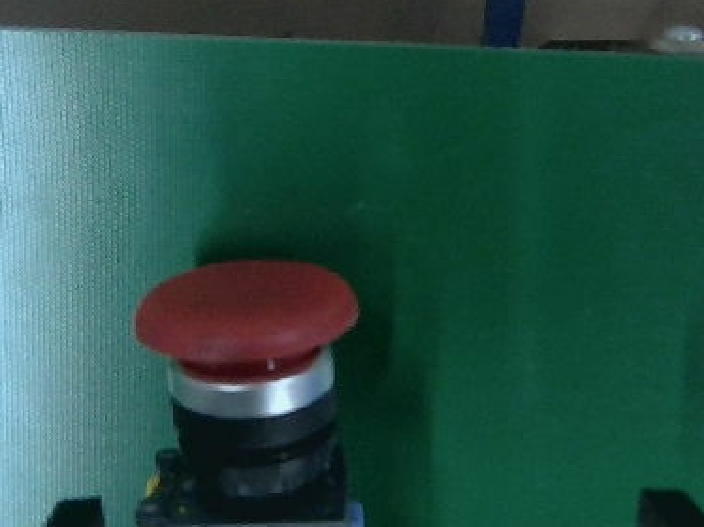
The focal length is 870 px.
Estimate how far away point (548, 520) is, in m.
0.18
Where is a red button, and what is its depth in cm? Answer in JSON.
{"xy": [253, 320], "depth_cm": 14.2}
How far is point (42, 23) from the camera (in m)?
0.23
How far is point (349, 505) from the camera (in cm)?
14.8
